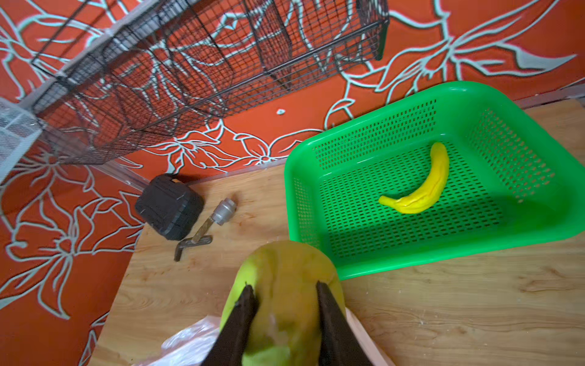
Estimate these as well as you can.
In camera coordinates, the fruit at (x=285, y=266) has a depth of 90 mm.
In camera coordinates, pixel (x=231, y=15) has a depth of 324 mm.
In camera coordinates, pixel (x=325, y=180) has a depth of 484 mm.
In camera coordinates, pixel (x=373, y=70) has a depth of 387 mm.
In camera coordinates, pixel (x=82, y=197) has a depth of 623 mm.
In camera coordinates, pixel (x=330, y=336) has a depth of 67 mm.
The camera is separated from pixel (x=505, y=340) by 264 mm.
